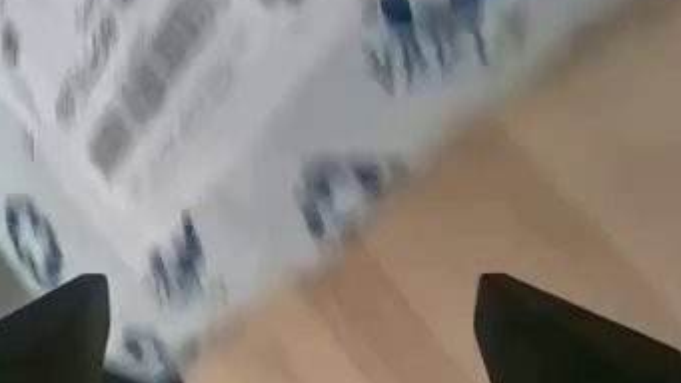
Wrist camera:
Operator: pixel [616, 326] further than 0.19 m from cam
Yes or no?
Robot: no
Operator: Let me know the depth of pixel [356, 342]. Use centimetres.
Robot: roughly 16 cm
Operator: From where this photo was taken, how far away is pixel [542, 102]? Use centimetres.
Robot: roughly 12 cm
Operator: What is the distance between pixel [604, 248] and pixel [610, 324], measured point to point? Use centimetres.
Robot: roughly 3 cm
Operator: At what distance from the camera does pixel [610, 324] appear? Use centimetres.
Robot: roughly 9 cm
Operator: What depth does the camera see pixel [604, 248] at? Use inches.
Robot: roughly 5 in
